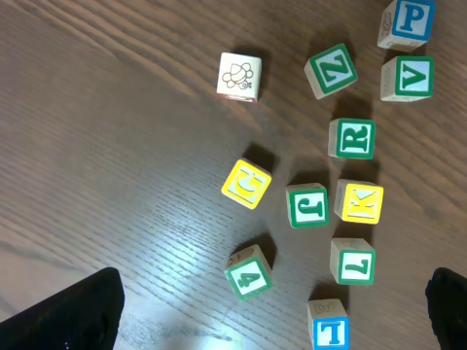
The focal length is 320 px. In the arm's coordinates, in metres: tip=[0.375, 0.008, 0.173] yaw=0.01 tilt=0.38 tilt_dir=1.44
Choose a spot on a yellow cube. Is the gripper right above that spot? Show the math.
Yellow cube: at (247, 181)
Going straight down, the gripper lands at: (260, 203)
Gap right in the picture ≈ -0.011 m
Gap up in the picture ≈ 0.017 m
Picture right, in the arm's axes = (cos(yaw), sin(yaw)) = (cos(0.01), sin(0.01)) = (1.000, 0.010)
Picture up, in the arm's axes = (-sin(yaw), cos(yaw)) = (-0.010, 1.000)
Move = gap right × picture right + gap up × picture up = -0.011 × (1.000, 0.010) + 0.017 × (-0.010, 1.000) = (-0.011, 0.017) m
Goal = tip + move = (0.375, 0.008) + (-0.011, 0.017) = (0.364, 0.025) m
Distance to move = √((-0.011)² + 0.017²) = 0.02025 m
Lined up (within 0.02 m)? 0.02025 ≥ 0.02, so no
